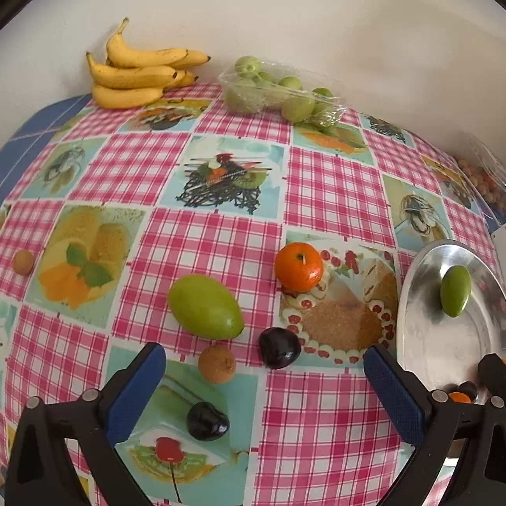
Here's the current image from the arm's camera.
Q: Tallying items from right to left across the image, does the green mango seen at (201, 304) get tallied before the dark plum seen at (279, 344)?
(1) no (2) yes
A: (1) no
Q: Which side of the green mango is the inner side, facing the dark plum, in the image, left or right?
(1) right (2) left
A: (1) right
